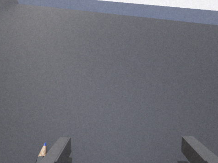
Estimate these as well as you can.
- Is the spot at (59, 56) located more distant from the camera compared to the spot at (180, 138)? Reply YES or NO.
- YES
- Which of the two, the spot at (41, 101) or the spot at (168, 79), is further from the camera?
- The spot at (168, 79) is farther.
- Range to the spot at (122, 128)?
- That's 168 millimetres.
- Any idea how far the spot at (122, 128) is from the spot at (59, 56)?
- Straight line: 205 millimetres.
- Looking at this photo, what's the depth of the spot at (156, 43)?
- It's about 350 millimetres away.
